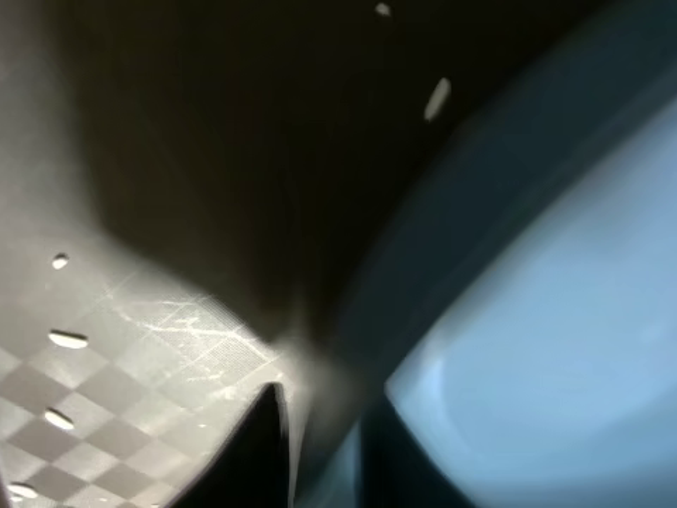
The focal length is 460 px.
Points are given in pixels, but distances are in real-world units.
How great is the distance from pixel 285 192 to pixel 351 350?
1.46 inches

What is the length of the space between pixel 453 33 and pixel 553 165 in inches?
1.17

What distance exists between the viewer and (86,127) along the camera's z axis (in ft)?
0.239

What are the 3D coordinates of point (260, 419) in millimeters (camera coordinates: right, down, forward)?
(-13, 27, 75)

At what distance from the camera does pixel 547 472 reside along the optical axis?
5.24 inches

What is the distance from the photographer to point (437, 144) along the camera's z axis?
8.3 centimetres

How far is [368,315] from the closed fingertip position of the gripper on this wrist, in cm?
2.5

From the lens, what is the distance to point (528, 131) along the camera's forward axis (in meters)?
0.081

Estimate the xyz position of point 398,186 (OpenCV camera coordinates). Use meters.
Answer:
(0.011, -0.013, 0.089)

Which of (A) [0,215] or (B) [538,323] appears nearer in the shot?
(A) [0,215]

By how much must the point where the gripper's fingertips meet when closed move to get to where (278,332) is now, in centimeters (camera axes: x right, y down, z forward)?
(-0.8, -1.7, 0.7)

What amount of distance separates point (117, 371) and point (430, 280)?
72 mm

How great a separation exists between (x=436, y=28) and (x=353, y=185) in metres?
0.030

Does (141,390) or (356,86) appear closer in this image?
(356,86)

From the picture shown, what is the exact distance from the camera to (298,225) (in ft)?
0.292

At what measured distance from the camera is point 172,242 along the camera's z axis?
0.282 ft

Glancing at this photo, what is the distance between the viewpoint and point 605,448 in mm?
131

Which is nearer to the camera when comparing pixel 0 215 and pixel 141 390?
pixel 0 215

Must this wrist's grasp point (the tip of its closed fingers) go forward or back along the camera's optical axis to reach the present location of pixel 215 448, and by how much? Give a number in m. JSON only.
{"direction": "forward", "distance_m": 0.024}

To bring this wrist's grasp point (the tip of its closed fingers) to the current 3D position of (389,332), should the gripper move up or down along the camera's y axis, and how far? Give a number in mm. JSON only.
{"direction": "up", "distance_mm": 18}

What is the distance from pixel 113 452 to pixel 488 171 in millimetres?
111

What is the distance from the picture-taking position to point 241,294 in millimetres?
95

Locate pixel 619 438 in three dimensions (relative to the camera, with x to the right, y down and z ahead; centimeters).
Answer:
(7.7, 5.1, 13.0)

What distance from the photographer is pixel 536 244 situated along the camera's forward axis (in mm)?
90
